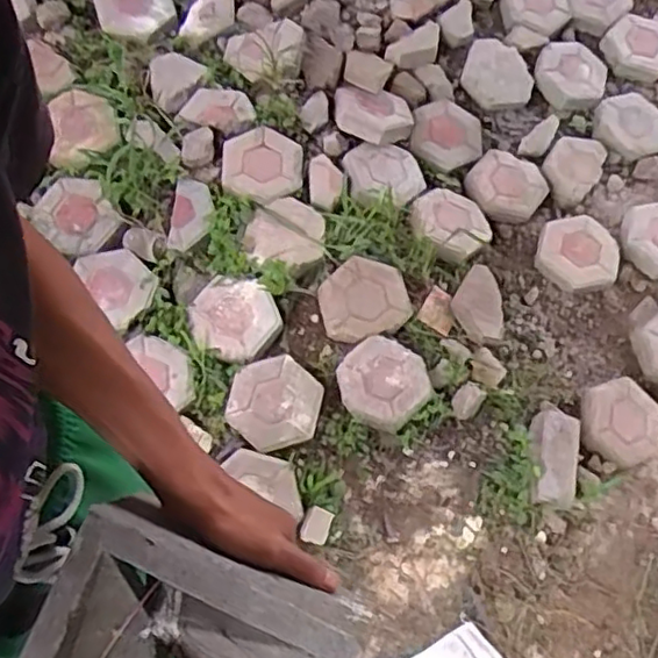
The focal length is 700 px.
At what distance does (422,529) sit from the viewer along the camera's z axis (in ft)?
4.89

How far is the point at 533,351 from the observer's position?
168.2 centimetres

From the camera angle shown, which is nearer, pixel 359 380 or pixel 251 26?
pixel 359 380

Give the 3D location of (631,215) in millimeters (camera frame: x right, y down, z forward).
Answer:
(773, -290, 1798)

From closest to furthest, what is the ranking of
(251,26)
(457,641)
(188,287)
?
(457,641) < (188,287) < (251,26)

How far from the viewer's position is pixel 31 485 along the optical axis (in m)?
0.44

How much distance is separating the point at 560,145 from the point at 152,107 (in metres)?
1.05

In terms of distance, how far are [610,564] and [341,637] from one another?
128.6 cm

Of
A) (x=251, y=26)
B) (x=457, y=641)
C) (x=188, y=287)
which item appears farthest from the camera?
(x=251, y=26)

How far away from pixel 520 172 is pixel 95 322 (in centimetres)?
151.2

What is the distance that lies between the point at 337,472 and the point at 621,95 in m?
1.29

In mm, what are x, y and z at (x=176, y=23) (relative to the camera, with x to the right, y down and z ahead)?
(-377, -753, 1737)

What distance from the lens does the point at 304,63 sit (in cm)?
172.3

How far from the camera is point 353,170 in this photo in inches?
67.25

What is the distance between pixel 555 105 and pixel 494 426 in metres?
0.92

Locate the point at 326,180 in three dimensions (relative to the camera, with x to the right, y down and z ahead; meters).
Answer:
(-0.007, -0.354, 1.680)

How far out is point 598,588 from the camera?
150.3 centimetres

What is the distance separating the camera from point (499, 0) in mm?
1897

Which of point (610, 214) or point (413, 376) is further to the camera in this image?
point (610, 214)

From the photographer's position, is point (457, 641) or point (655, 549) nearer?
point (457, 641)

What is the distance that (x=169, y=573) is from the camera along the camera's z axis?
44.8 cm

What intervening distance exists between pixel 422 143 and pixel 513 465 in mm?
827

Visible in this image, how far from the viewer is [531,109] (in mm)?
1885
